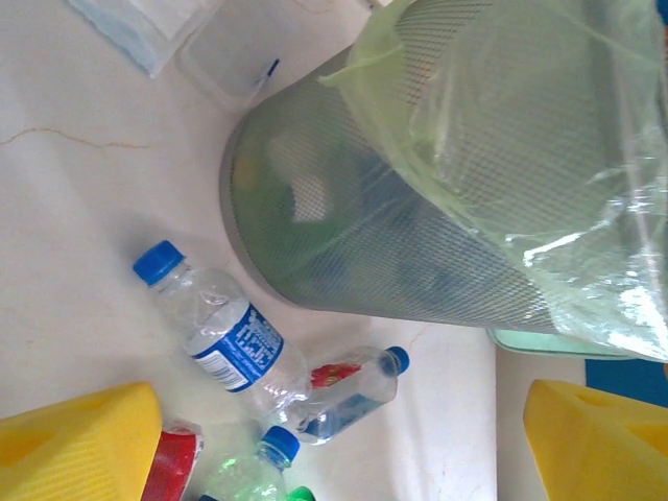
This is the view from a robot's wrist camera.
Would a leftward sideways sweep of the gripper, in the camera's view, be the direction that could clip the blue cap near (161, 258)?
yes
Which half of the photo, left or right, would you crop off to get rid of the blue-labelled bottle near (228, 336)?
left
